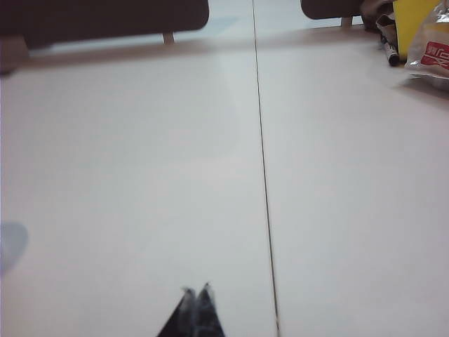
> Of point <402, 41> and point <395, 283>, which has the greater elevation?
point <402, 41>
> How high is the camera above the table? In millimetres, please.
208
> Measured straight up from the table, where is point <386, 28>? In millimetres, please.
33
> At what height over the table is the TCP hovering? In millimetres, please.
122
